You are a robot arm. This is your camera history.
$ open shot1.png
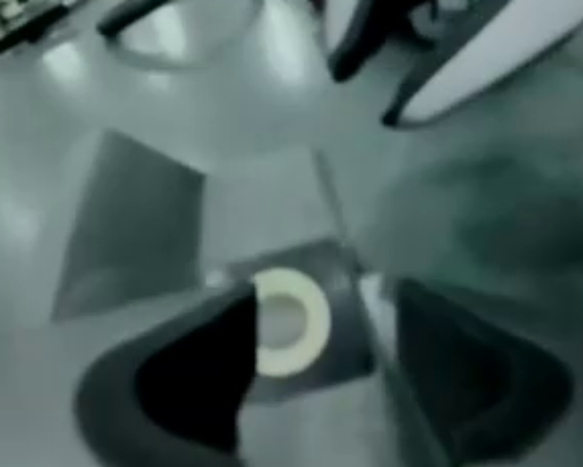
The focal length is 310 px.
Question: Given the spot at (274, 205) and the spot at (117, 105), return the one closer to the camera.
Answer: The spot at (274, 205) is in front.

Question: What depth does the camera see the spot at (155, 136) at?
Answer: The camera is 31.3 cm from the spot at (155, 136).

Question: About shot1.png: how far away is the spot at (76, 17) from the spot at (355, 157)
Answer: Roughly 95.7 cm in a straight line.

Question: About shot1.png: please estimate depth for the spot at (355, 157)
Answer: I'd say 25.0 cm.

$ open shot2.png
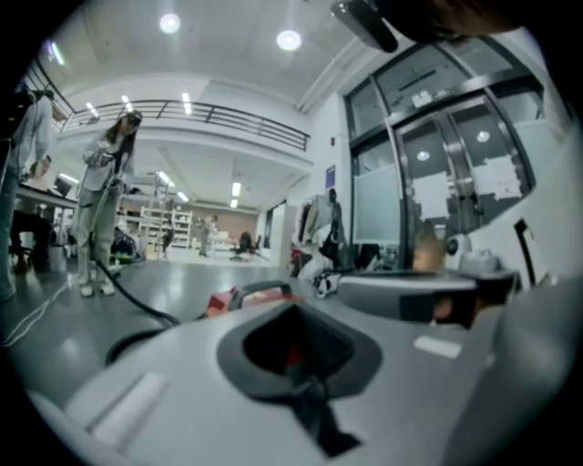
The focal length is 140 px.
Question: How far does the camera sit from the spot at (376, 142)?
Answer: Its depth is about 194.3 cm.

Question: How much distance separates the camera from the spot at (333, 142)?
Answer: Close to 235.2 cm.

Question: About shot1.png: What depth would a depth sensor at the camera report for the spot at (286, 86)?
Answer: 31.9 cm from the camera.

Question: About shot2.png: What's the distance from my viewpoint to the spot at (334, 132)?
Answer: 232.1 cm from the camera.

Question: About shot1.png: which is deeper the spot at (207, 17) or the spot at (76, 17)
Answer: The spot at (76, 17) lies farther out.

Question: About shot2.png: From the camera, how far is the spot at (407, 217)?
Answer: Looks like 157.9 cm.

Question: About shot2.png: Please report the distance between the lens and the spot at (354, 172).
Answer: It's roughly 240.1 cm from the lens.

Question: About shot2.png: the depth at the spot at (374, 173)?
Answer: Roughly 209.2 cm.

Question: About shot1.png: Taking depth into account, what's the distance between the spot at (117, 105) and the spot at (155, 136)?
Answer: I'd say 11.3 cm.

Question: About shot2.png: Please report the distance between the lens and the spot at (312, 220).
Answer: 223.9 cm or so.

